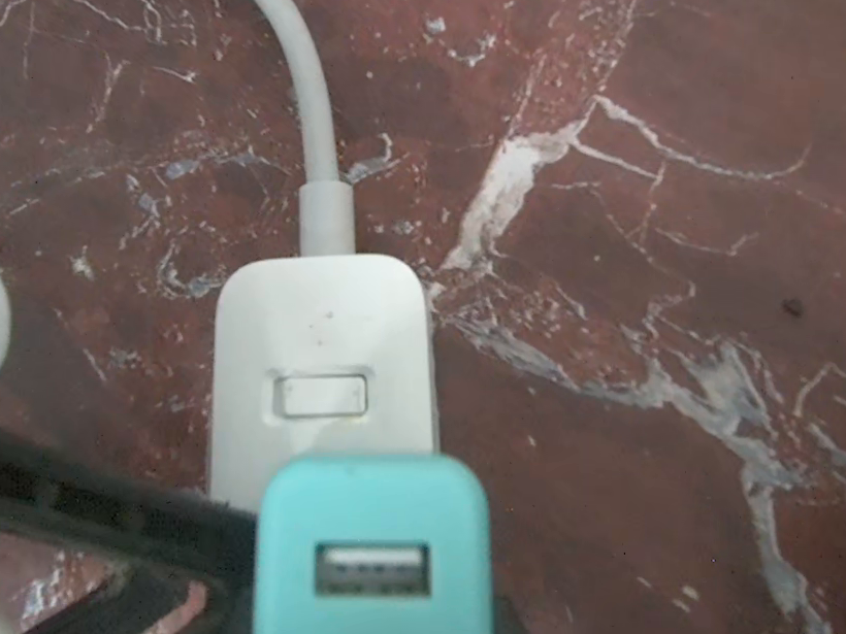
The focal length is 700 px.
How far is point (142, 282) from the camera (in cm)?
17.0
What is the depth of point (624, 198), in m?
0.155
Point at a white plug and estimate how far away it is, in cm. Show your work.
Pixel: (322, 324)
Edges: (213, 387), (433, 374)
Apparent size = √((433 - 213)² + (387 - 374)²) = 220 px
Real size ≈ 4.0 cm
Depth = focal length · real size / apparent size = 700 · 4.0 / 220 = 12.7 cm
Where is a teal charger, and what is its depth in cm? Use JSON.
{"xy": [370, 620], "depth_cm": 7.3}
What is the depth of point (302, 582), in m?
0.074
